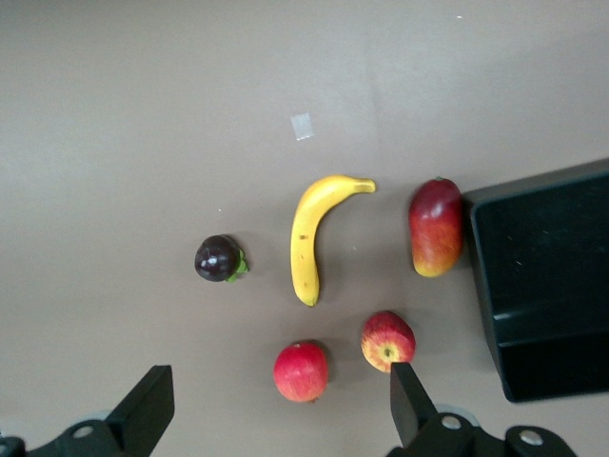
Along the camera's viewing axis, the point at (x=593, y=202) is 0.437 metres out.
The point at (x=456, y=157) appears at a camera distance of 0.449 metres.
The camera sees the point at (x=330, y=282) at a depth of 0.518 metres.
